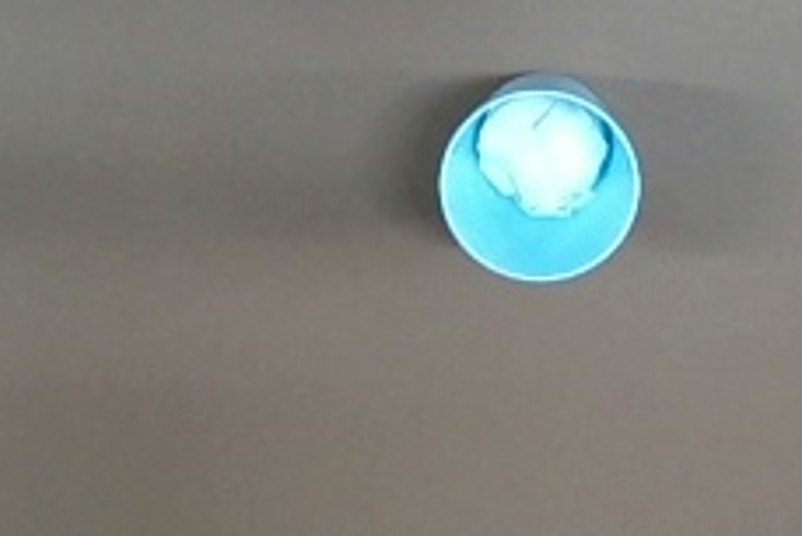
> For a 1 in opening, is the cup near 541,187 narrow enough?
No
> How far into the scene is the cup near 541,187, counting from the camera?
Approximately 22.8 in
